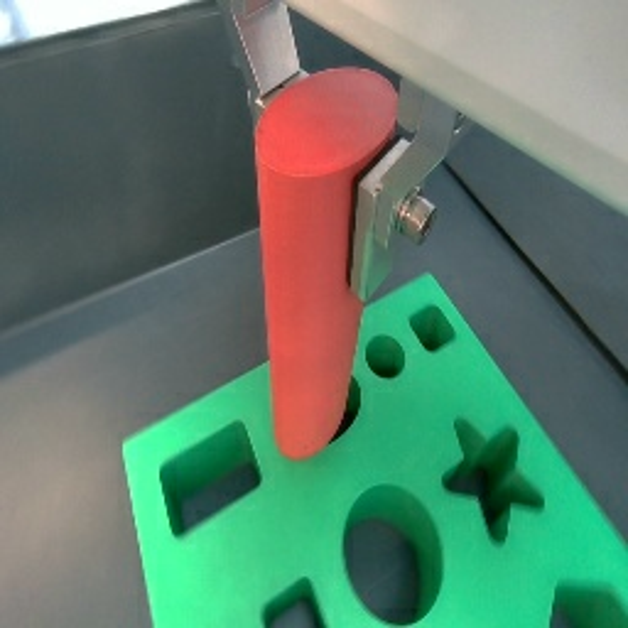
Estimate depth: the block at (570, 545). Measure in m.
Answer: 0.202
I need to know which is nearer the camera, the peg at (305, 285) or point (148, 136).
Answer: peg at (305, 285)
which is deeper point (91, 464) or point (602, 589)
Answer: point (91, 464)
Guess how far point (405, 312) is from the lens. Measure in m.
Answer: 0.273
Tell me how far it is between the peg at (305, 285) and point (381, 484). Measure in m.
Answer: 0.126
